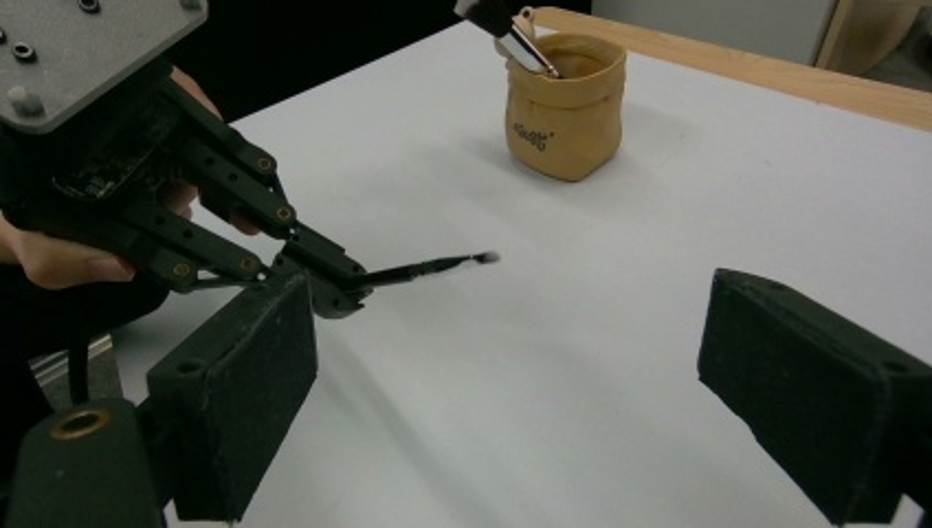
Q: Planning a pinch grasp on the holder at pixel column 563, row 104: how wide is it in centimeters?
A: about 7.7 cm
Q: Estimate, in the real 3D scene, the distance from the holder at pixel column 563, row 104 to the white bench at pixel column 616, row 309. (Unit: centimeters)
A: about 13.3 cm
